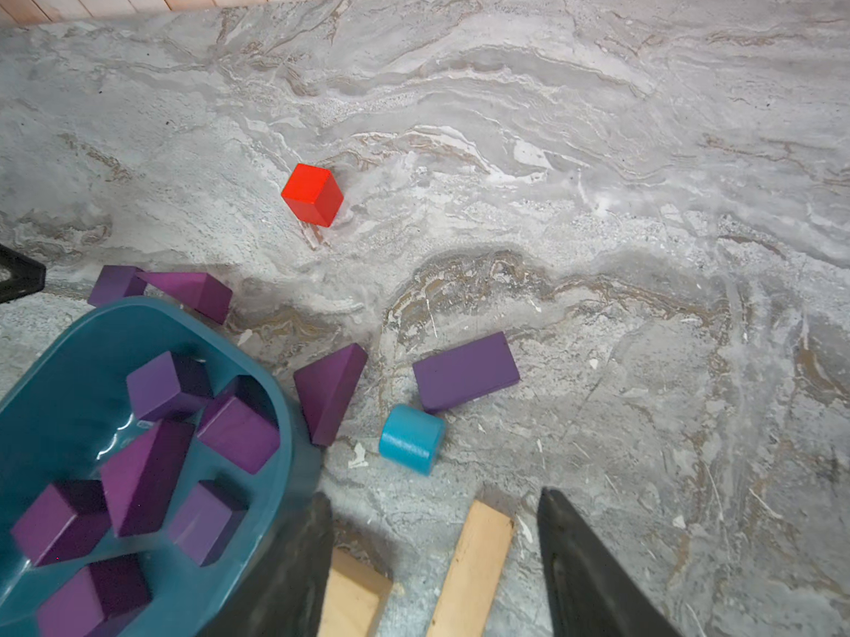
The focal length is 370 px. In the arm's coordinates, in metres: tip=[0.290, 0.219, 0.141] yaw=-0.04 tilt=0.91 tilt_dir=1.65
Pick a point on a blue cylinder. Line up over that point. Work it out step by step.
Blue cylinder: pixel (412, 439)
Spot straight below the gripper: (472, 501)
Offset right in the picture ≈ -0.030 m
Offset up in the picture ≈ 0.029 m
Picture right, in the arm's axes = (cos(yaw), sin(yaw)) = (cos(-0.04), sin(-0.04)) = (0.999, -0.040)
Picture up, in the arm's axes = (-sin(yaw), cos(yaw)) = (0.040, 0.999)
Move = offset right * picture right + offset up * picture up = -0.030 * (0.999, -0.040) + 0.029 * (0.040, 0.999) = (-0.029, 0.030) m
Goal = tip + move = (0.290, 0.219) + (-0.029, 0.030) = (0.261, 0.249) m
Length of the move = sqrt((-0.029)^2 + 0.030^2) = 0.042 m
Lined up to begin with (within 0.02 m)? 0.042 >= 0.02, so no
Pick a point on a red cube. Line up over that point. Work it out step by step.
Red cube: pixel (312, 196)
Spot straight below the gripper: (472, 501)
Offset right in the picture ≈ -0.111 m
Offset up in the picture ≈ 0.186 m
Picture right, in the arm's axes = (cos(yaw), sin(yaw)) = (cos(-0.04), sin(-0.04)) = (0.999, -0.040)
Picture up, in the arm's axes = (-sin(yaw), cos(yaw)) = (0.040, 0.999)
Move = offset right * picture right + offset up * picture up = -0.111 * (0.999, -0.040) + 0.186 * (0.040, 0.999) = (-0.103, 0.190) m
Goal = tip + move = (0.290, 0.219) + (-0.103, 0.190) = (0.187, 0.409) m
Length of the move = sqrt((-0.103)^2 + 0.190^2) = 0.216 m
Lined up to begin with (within 0.02 m)? 0.216 >= 0.02, so no
